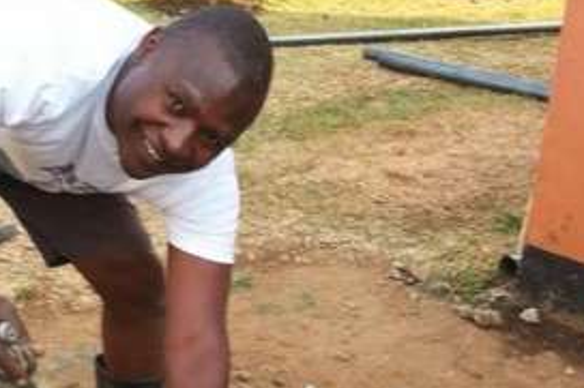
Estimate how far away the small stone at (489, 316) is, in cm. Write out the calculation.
Endpoints: (471, 315), (504, 320)
Real size ≈ 10.0 cm
Size in pixels = √((504 - 471)² + (320 - 315)²) = 33 px
Focal length ≈ 1210 px
Depth = focal length · real size / size in pixels = 1210 · 10.0 / 33 = 366.7 cm
